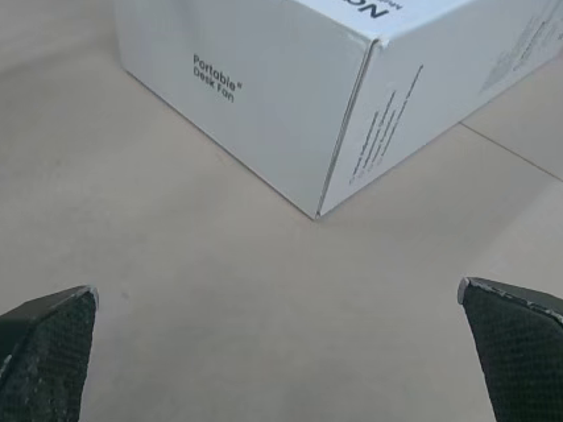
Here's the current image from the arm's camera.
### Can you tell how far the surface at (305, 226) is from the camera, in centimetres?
23.3 centimetres

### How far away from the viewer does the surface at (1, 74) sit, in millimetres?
271 millimetres

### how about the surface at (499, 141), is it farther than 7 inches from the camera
yes

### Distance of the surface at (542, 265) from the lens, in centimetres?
23.7 centimetres

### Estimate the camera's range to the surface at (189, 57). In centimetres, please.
24.6 centimetres

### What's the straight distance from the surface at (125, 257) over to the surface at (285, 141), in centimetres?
8.3 centimetres

